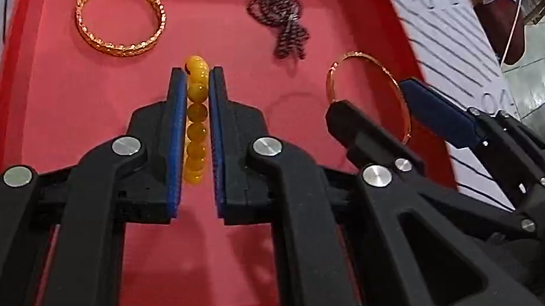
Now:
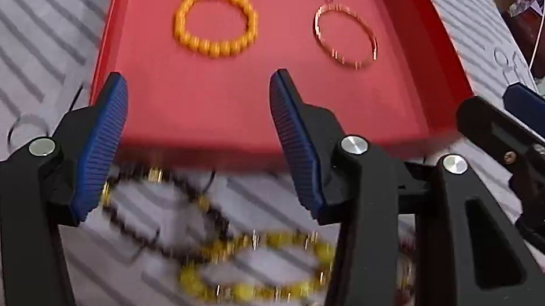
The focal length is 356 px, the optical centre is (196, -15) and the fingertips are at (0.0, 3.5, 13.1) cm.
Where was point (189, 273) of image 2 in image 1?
out of view
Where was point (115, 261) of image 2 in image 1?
out of view
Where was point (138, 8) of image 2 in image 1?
[40, 110]
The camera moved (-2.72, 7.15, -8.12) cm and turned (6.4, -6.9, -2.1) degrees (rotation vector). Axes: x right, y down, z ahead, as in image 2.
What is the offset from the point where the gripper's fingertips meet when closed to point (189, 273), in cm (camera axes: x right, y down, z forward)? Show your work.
Match in image 1: out of view, so can't triangulate
Depth ~ 13.7 cm
Right of the camera ~ -0.4 cm
Down from the camera ~ 14.7 cm
Offset = (right, down, depth) - fingertips = (-0.4, 14.7, 13.7) - (0.0, 3.5, 13.1) = (-0.4, 11.2, 0.6) cm
Between the fingers? no
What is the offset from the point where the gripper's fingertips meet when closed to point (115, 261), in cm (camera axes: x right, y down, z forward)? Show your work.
Match in image 1: out of view, so can't triangulate
Depth ~ 13.9 cm
Right of the camera ~ -4.2 cm
Down from the camera ~ 14.3 cm
Offset = (right, down, depth) - fingertips = (-4.2, 14.3, 13.9) - (0.0, 3.5, 13.1) = (-4.2, 10.8, 0.8) cm
Between the fingers? no
